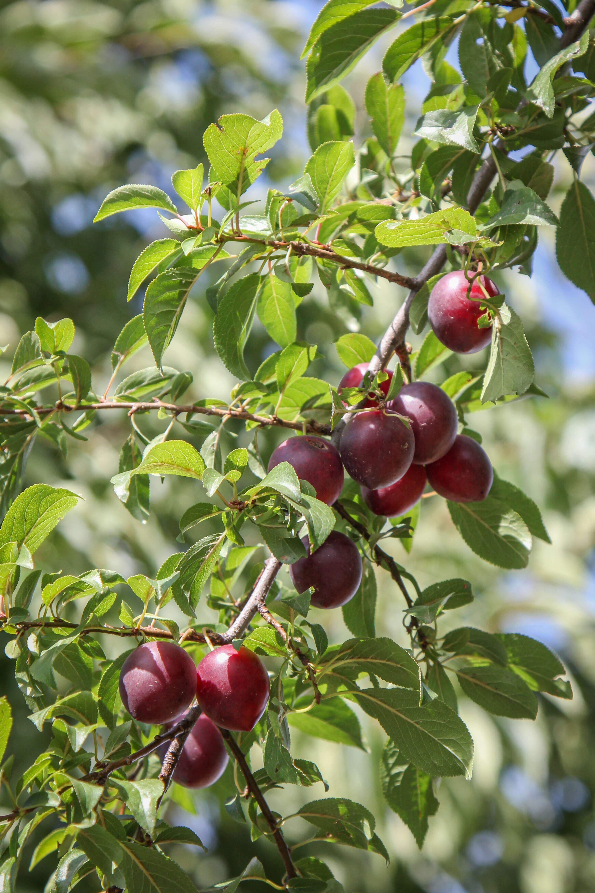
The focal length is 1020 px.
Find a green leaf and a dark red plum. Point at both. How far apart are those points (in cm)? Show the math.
Green leaf: pixel (421, 730), depth ≈ 46.9 cm
Dark red plum: pixel (233, 688), depth ≈ 46.4 cm
Difference in the image plane ≈ 8.9 cm
Depth difference = 46.9 − 46.4 = 0.5 cm
Distance = √(difference in the image plane² + depth difference²) = √(8.9² + 0.5²) = 8.9 cm
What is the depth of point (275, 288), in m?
0.532
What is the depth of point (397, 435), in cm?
48.4
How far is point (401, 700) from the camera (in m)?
0.469
